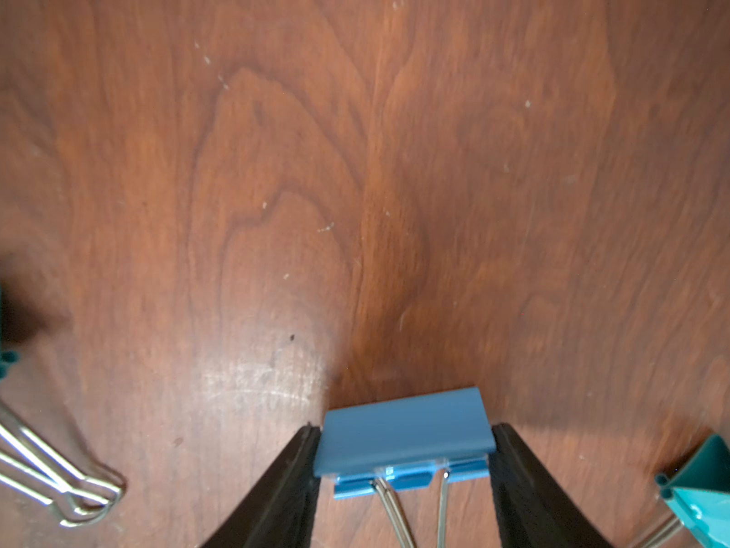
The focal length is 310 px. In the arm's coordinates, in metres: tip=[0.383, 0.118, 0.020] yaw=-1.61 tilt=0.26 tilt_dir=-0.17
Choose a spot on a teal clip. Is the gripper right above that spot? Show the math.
Teal clip: at (721, 507)
Where the gripper would land: (410, 445)
Gap right in the picture: about 0.097 m
Gap up in the picture: about -0.017 m
Picture right, in the arm's axes = (cos(yaw), sin(yaw)) = (cos(-1.61), sin(-1.61)) = (-0.039, -0.999)
Picture up, in the arm's axes = (-sin(yaw), cos(yaw)) = (0.999, -0.039)
Move = gap right * picture right + gap up * picture up = 0.097 * (-0.039, -0.999) + (-0.017) * (0.999, -0.039) = (-0.021, -0.096) m
Target = tip + move = (0.383, 0.118) + (-0.021, -0.096) = (0.362, 0.022) m
Length of the move = sqrt((-0.021)^2 + (-0.096)^2) = 0.098 m
Lined up (within 0.02 m)? 0.098 >= 0.02, so no
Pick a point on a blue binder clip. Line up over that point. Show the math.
Blue binder clip: at (387, 444)
Where the gripper would land: (410, 445)
Gap right in the picture: about -0.006 m
Gap up in the picture: about 0.007 m
Picture right, in the arm's axes = (cos(yaw), sin(yaw)) = (cos(-1.61), sin(-1.61)) = (-0.039, -0.999)
Picture up, in the arm's axes = (-sin(yaw), cos(yaw)) = (0.999, -0.039)
Move = gap right * picture right + gap up * picture up = -0.006 * (-0.039, -0.999) + 0.007 * (0.999, -0.039) = (0.007, 0.006) m
Target = tip + move = (0.383, 0.118) + (0.007, 0.006) = (0.390, 0.124) m
Length of the move = sqrt(0.007^2 + 0.006^2) = 0.009 m
Lined up already (within 0.02 m)? 0.009 < 0.02, so yes
